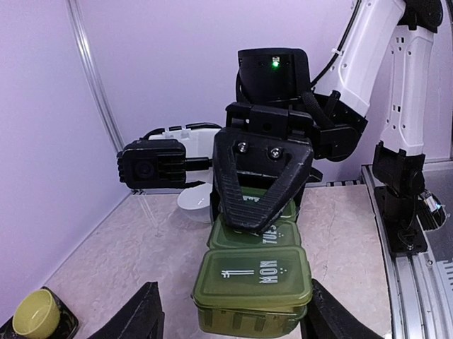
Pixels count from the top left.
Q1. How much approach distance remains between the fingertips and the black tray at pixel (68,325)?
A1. Looks like 110mm.

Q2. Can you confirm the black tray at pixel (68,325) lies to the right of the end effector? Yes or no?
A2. no

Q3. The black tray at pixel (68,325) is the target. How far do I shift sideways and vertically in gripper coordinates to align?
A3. It's 292mm left and 314mm down in the gripper's frame.

